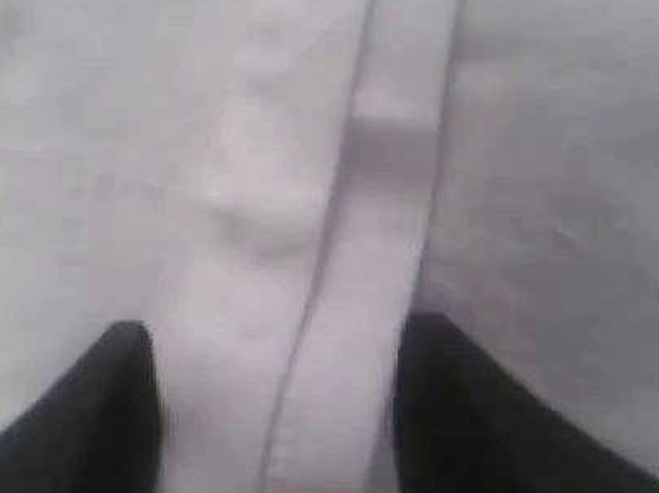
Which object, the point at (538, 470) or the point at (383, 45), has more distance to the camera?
point at (383, 45)
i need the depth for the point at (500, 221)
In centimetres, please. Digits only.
12.8
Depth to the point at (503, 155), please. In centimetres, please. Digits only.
12.5
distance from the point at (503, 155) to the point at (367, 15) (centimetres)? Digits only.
3.0
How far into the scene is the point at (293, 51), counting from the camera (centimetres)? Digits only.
12.8
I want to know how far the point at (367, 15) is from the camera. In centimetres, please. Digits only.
12.3
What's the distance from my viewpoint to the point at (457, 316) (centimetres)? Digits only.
13.3
